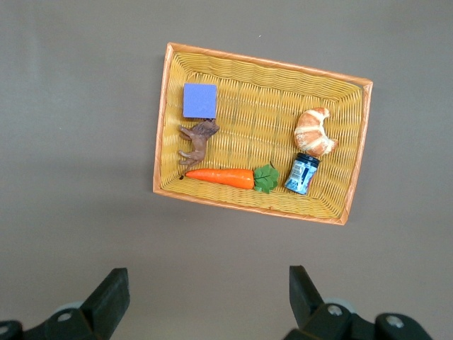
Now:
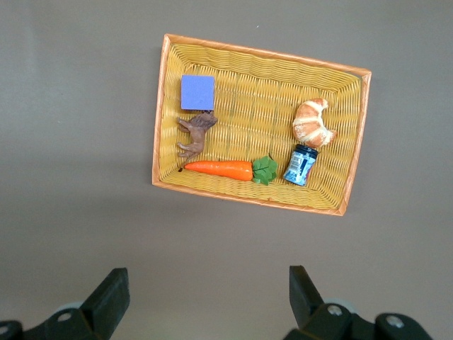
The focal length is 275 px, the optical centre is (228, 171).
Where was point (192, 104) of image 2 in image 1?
[194, 112]
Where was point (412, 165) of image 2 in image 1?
[413, 174]
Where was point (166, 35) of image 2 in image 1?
[169, 44]
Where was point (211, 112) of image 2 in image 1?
[213, 120]
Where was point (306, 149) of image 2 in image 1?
[307, 157]
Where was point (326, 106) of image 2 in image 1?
[328, 115]
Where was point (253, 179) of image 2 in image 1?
[254, 187]
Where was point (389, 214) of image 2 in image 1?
[390, 224]
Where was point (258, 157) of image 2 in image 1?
[260, 166]
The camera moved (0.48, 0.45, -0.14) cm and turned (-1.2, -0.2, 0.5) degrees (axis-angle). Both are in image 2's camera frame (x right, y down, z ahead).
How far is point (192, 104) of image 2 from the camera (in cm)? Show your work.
Same point in image 1: (194, 112)
Lens distortion: small
Without the rotation = (194, 112) rotated by (1.2, 0.2, -0.5) degrees = (194, 106)
Disparity in x = 194 - 192 = 2 px, too small to triangulate
Depth ≈ 50.5 cm
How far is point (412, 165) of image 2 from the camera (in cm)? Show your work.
Same point in image 1: (413, 174)
Lens distortion: small
Without the rotation = (413, 174) rotated by (1.2, 0.2, -0.5) degrees = (414, 167)
Disparity in x = 414 - 412 = 2 px, too small to triangulate
Depth ≈ 59.7 cm
